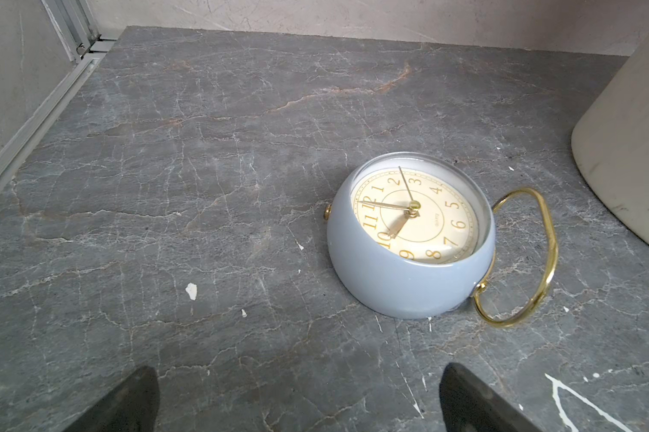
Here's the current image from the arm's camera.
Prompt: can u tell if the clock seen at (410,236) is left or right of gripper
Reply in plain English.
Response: With the gripper as reference, the clock seen at (410,236) sits to the right.

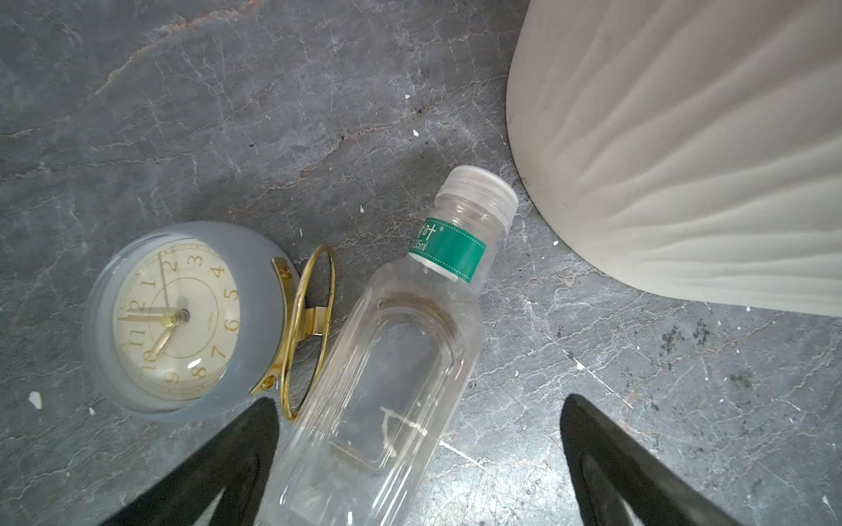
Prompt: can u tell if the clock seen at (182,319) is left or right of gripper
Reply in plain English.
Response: With the gripper as reference, the clock seen at (182,319) sits to the left.

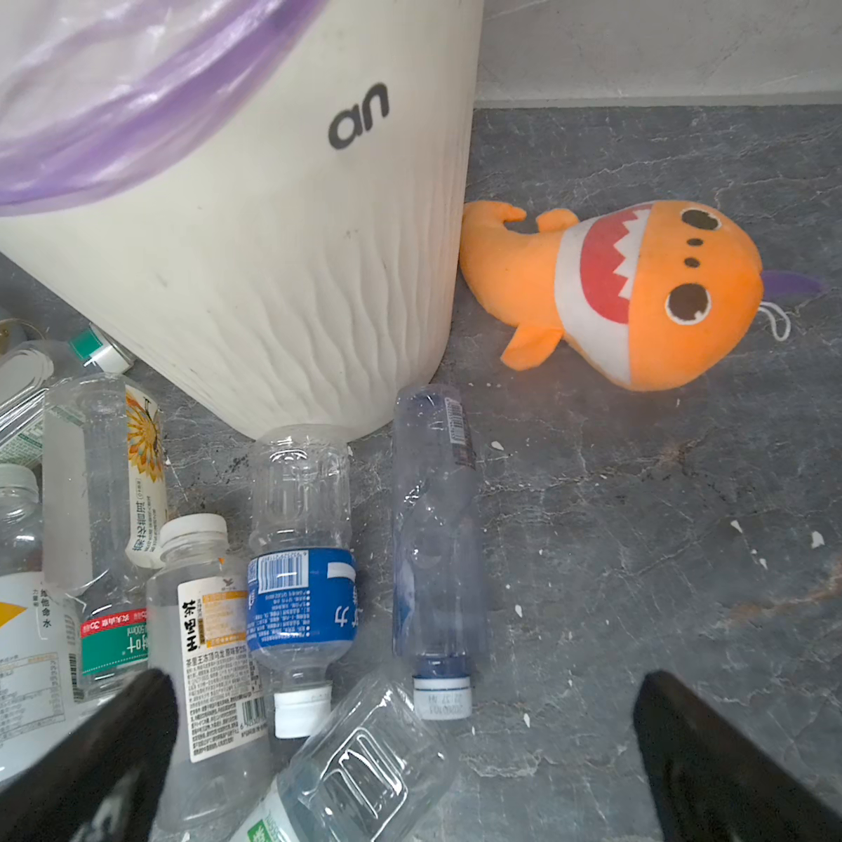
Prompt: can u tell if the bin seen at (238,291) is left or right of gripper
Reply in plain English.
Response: With the gripper as reference, the bin seen at (238,291) sits to the left.

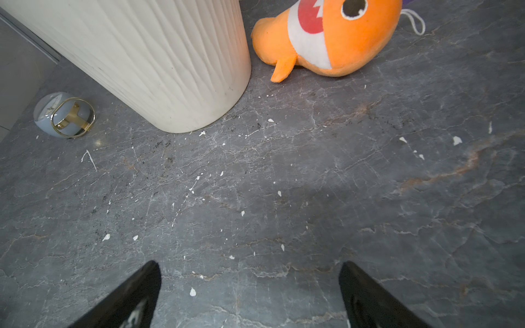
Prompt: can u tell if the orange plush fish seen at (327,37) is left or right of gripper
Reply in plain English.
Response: With the gripper as reference, the orange plush fish seen at (327,37) sits to the right.

